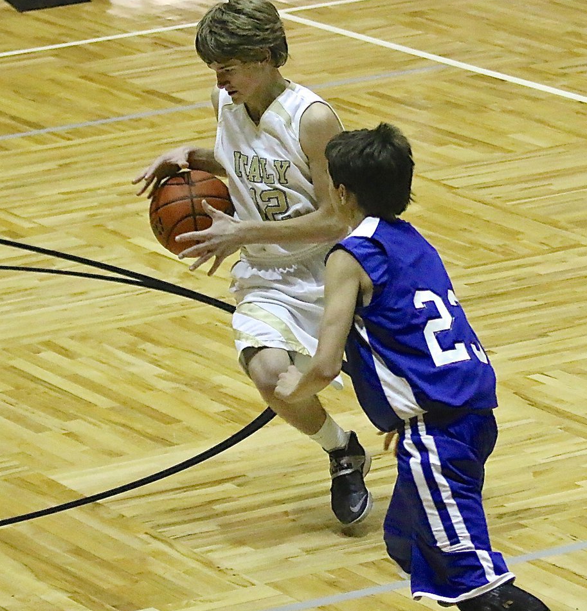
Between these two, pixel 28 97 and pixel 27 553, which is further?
pixel 28 97

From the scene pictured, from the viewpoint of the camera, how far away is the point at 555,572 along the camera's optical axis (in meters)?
7.22

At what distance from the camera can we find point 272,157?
753cm

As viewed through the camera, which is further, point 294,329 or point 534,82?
point 534,82

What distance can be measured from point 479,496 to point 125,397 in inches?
132

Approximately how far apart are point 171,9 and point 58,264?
7723mm

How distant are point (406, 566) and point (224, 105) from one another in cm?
187

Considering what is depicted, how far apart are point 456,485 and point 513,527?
1.64m

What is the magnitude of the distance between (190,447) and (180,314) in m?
1.89

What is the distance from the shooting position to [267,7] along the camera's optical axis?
7.34 meters

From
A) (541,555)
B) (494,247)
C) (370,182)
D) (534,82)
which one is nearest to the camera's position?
(370,182)

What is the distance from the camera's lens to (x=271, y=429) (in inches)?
353

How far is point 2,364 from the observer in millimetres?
9921

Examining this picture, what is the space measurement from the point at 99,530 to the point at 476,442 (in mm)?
1910

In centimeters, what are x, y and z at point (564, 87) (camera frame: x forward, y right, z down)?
(1519, 127, -102)

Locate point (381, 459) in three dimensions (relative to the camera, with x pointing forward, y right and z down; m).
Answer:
(8.56, 0.23, 0.41)

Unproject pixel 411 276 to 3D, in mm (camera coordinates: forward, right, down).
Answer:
(6190, 225, -55)

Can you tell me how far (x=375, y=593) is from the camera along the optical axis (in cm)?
714

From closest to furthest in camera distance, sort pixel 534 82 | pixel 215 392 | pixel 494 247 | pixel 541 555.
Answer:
pixel 541 555 < pixel 215 392 < pixel 494 247 < pixel 534 82

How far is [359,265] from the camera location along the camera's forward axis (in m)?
6.14

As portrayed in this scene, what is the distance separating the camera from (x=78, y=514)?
8.03 meters

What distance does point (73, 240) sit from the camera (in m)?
12.0

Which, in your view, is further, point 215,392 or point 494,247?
point 494,247
